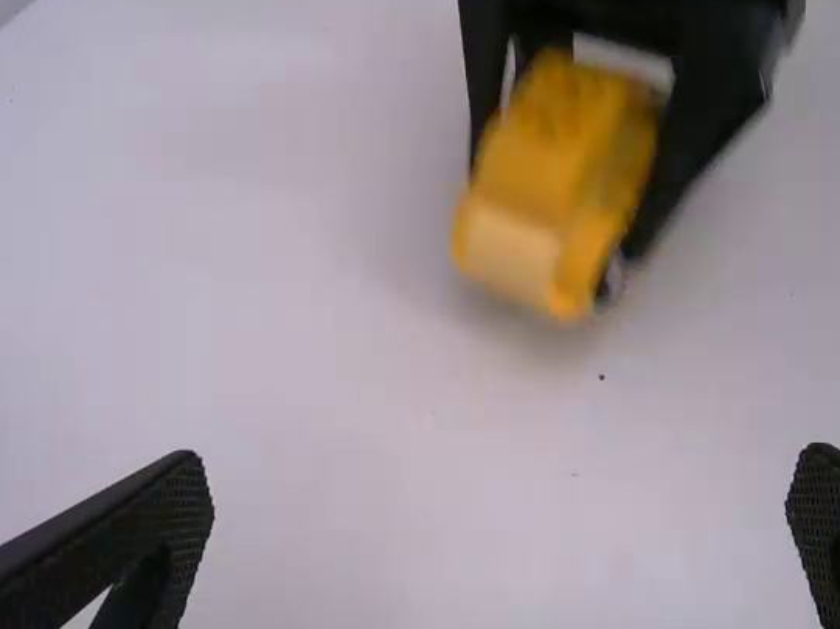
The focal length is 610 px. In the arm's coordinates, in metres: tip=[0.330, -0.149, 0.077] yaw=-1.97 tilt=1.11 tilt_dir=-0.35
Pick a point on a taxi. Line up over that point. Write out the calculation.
Taxi: at (550, 170)
Spot straight below the gripper: (538, 598)
Offset right in the image ≈ 0.013 m
Offset up in the image ≈ 0.104 m
Image right, in the arm's axes = (cos(yaw), sin(yaw)) = (cos(-1.97), sin(-1.97)) = (-0.389, -0.921)
Image up, in the arm's axes = (-sin(yaw), cos(yaw)) = (0.921, -0.389)
Move = offset right × image right + offset up × image up = 0.013 × (-0.389, -0.921) + 0.104 × (0.921, -0.389) = (0.091, -0.052) m
Target = tip + move = (0.330, -0.149) + (0.091, -0.052) = (0.421, -0.201) m
Length of the move = √(0.091² + (-0.052)²) = 0.105 m
Lined up before moving (within 0.02 m)? 0.105 ≥ 0.02, so no
